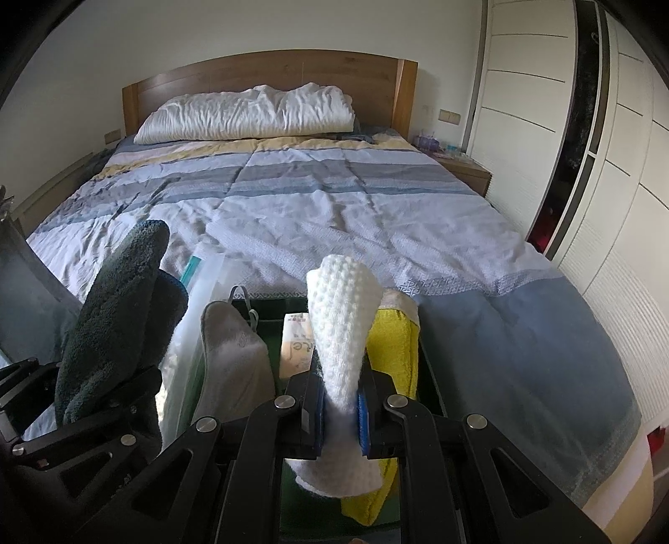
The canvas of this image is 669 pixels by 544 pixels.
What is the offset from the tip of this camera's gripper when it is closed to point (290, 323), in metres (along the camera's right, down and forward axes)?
(-0.045, -0.003, 0.110)

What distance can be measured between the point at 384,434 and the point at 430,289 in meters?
0.27

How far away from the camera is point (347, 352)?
9.1cm

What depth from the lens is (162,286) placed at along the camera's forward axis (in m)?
0.12

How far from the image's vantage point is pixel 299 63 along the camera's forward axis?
1.01 m

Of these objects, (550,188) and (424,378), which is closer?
(424,378)

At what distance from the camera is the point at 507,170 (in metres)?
1.14

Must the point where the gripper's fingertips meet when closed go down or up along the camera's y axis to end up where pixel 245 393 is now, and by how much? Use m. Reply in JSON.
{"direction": "down", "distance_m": 0.037}

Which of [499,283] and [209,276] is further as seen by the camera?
[499,283]

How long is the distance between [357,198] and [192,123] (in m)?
0.90

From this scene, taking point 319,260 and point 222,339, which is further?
point 319,260

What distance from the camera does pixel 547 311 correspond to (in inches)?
11.73

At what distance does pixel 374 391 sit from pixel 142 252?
131 millimetres

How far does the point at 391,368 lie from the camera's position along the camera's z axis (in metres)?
0.18

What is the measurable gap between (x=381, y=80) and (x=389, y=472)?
5.320ft

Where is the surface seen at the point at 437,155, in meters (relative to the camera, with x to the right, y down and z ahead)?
(0.561, -0.743, 1.291)

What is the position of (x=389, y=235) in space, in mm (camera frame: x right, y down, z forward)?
(82, -82, 414)

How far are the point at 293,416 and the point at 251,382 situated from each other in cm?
11.5

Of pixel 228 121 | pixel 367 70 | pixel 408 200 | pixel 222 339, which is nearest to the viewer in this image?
pixel 222 339

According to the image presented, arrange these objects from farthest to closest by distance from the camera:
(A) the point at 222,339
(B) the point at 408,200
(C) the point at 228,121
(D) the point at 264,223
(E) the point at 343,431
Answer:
(C) the point at 228,121 → (B) the point at 408,200 → (D) the point at 264,223 → (A) the point at 222,339 → (E) the point at 343,431

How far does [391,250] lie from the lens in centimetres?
37.9

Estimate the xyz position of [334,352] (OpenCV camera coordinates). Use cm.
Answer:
(-0.2, 2.3, 9.2)

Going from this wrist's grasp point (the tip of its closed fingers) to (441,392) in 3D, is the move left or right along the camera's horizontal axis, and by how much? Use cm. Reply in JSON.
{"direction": "right", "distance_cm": 8.9}

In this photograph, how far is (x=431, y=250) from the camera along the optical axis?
15.20 inches

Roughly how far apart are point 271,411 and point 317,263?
0.28m

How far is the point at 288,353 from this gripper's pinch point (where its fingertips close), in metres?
0.10

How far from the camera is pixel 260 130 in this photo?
0.90 m
